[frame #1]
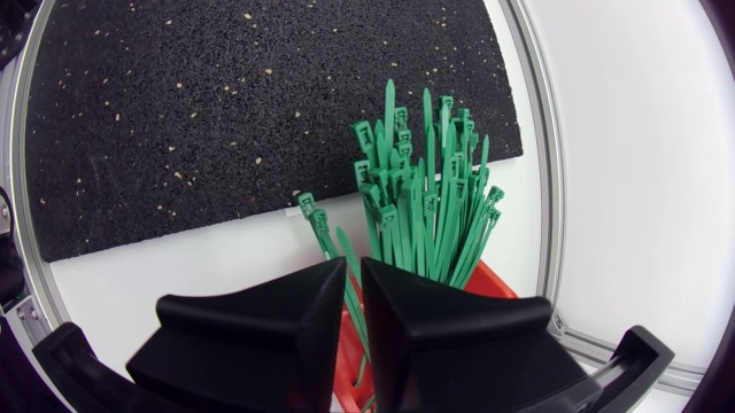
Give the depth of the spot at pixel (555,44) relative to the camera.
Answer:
around 11.5 inches
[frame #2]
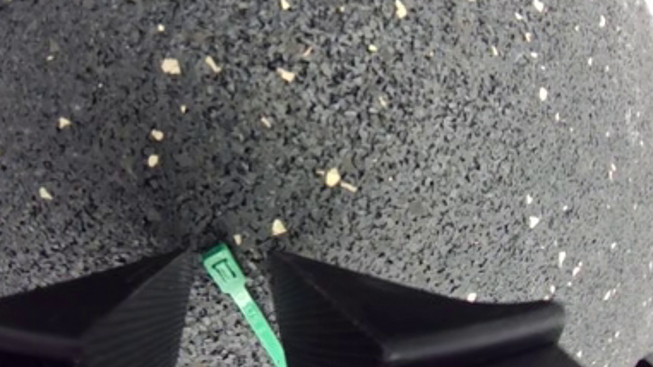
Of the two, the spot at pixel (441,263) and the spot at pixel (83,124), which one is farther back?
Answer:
the spot at pixel (441,263)
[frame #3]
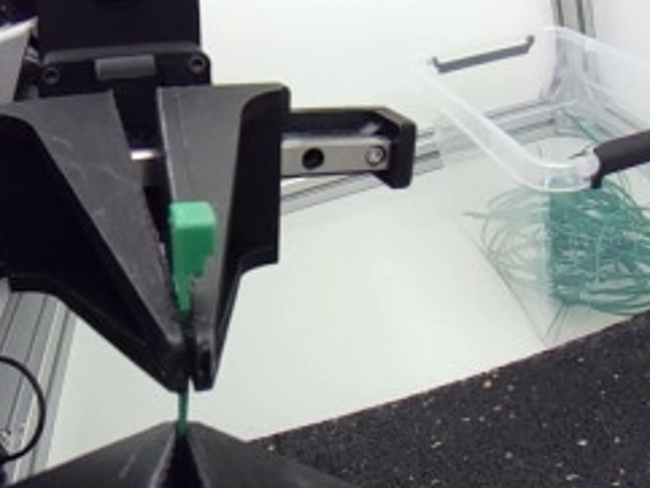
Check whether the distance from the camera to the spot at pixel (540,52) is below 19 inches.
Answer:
no
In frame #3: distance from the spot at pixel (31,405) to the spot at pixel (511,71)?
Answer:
around 26.8 inches
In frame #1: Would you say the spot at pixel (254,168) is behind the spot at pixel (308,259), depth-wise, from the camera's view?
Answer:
no
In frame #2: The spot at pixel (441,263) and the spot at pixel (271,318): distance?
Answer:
around 2.4 inches
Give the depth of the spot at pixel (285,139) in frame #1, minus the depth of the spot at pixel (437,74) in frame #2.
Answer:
2.7 inches
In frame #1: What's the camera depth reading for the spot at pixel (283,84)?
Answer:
around 7.4 inches
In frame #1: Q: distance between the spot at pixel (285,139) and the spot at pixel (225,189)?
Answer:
around 2.3 inches
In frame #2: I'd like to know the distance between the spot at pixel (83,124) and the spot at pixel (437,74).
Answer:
around 4.4 inches
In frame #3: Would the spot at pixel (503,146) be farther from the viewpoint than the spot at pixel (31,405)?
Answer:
no
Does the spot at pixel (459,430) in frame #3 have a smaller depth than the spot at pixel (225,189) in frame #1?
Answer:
no
